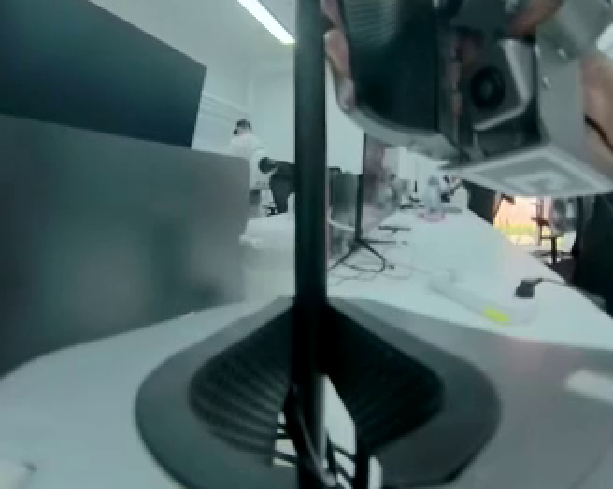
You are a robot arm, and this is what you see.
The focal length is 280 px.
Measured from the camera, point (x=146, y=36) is 0.349 m away.
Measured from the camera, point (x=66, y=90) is 0.281 m away.
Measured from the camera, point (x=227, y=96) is 3.960 m away.
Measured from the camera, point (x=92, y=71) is 0.301 m away.
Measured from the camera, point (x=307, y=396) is 0.121 m away.
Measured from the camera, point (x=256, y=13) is 2.398 m away.
